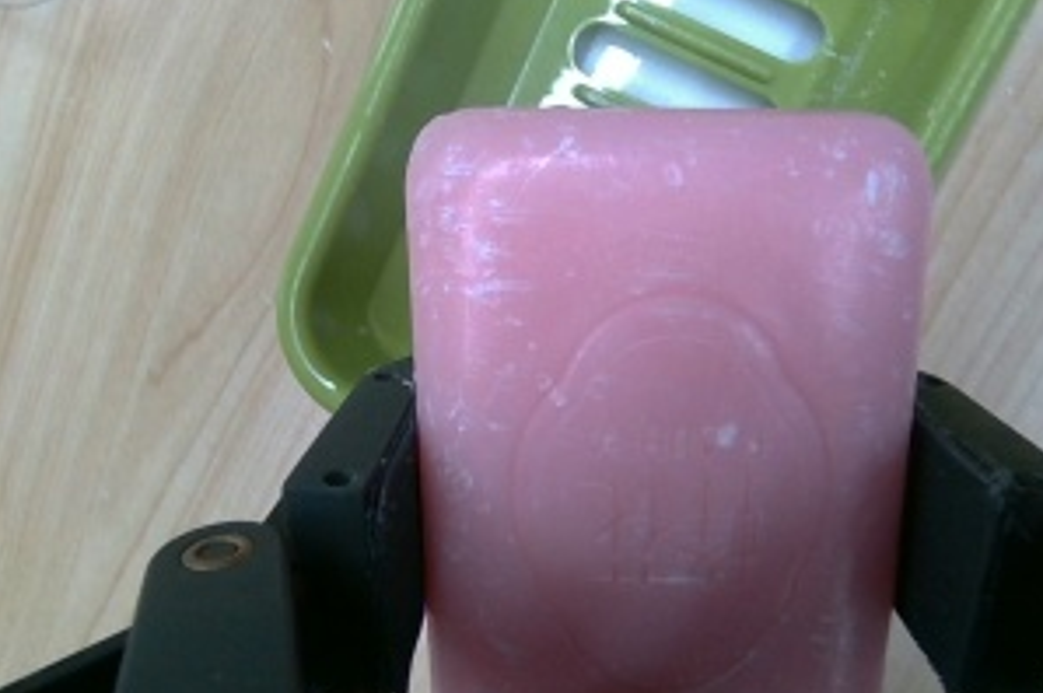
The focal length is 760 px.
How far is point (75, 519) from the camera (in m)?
0.187
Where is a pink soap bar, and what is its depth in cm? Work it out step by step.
Position in the image: (666, 253)
Edges: (425, 453), (904, 453)
Span in the image = 904 − 425 = 479 px
Physical span ≈ 4.4 cm
Depth = focal length × physical span ÷ span in the image = 760 × 4.4 ÷ 479 = 7.0 cm
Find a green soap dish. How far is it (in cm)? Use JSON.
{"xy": [883, 47], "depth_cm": 13.5}
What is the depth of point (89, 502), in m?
0.186
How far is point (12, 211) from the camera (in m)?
0.179
